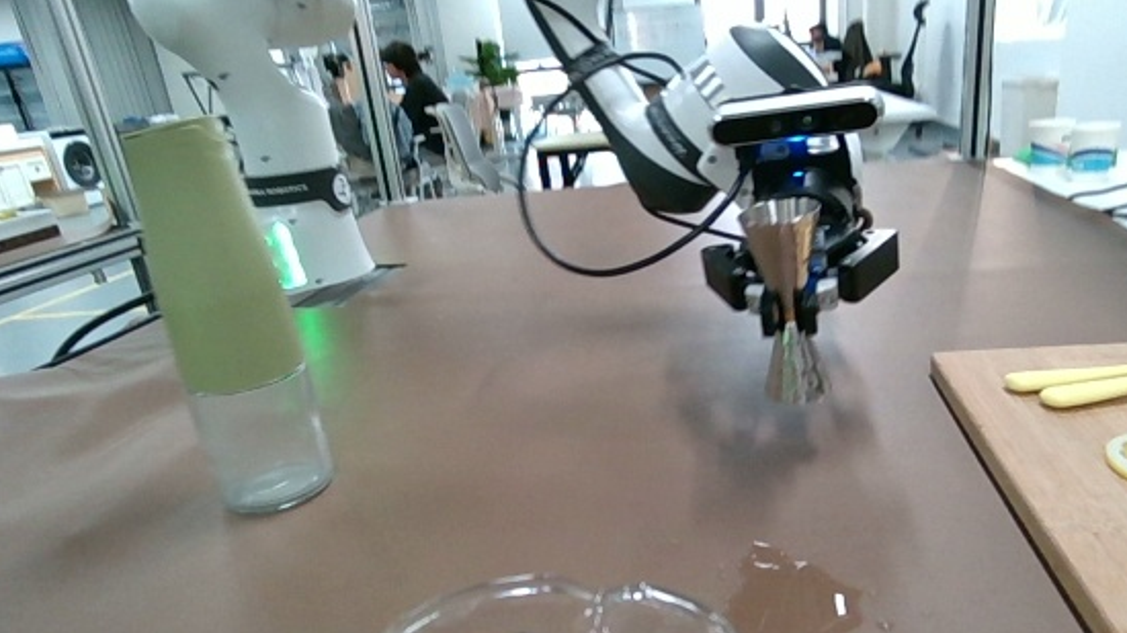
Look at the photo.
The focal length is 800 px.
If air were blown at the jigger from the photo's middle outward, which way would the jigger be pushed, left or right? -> Right
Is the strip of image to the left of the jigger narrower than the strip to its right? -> No
